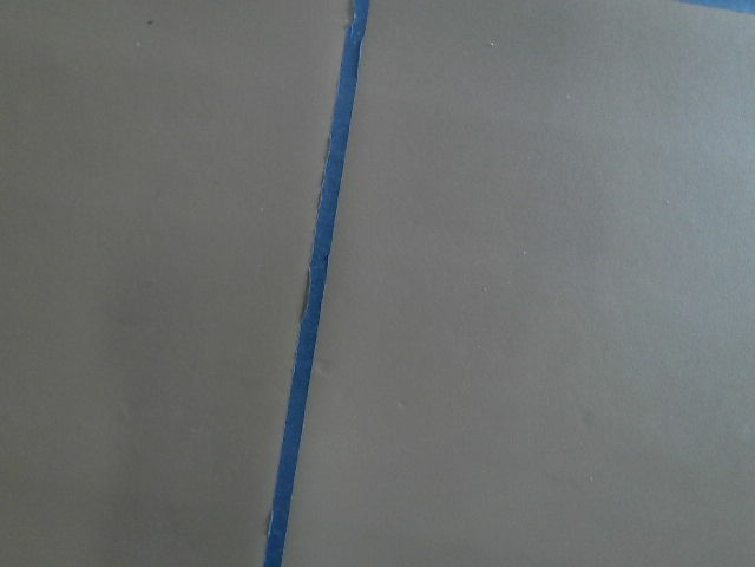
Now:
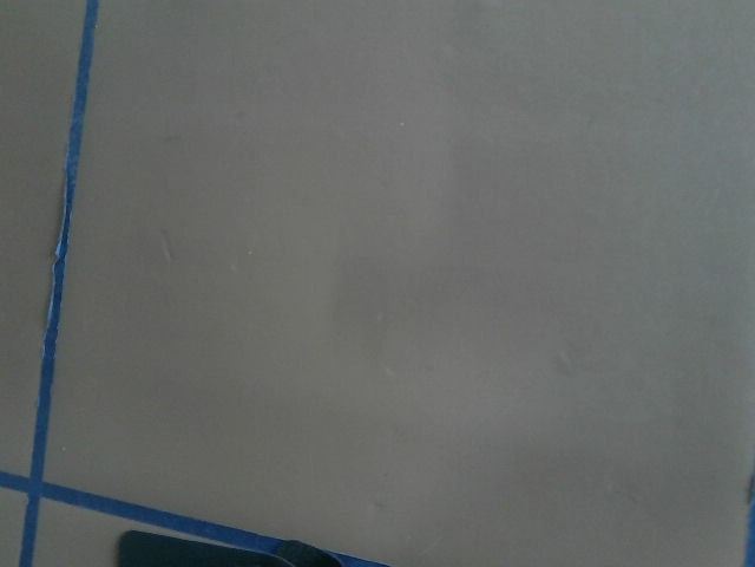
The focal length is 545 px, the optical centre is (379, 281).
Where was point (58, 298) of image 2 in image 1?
out of view
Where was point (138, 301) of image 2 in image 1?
out of view
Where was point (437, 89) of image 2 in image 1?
[18, 144]
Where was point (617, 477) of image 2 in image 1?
[173, 516]
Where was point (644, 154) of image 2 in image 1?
[205, 230]
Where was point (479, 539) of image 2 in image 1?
out of view
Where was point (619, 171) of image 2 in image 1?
[184, 244]
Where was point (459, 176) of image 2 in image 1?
[39, 235]
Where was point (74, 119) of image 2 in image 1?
out of view
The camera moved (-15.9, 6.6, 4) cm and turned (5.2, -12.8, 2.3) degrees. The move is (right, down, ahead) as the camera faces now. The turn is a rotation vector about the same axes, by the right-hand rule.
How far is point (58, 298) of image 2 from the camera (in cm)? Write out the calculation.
Match in image 1: out of view, so can't triangulate
Depth by eye ≈ 35.2 cm
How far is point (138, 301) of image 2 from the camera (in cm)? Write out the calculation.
Match in image 1: out of view, so can't triangulate
Depth by eye ≈ 33.8 cm
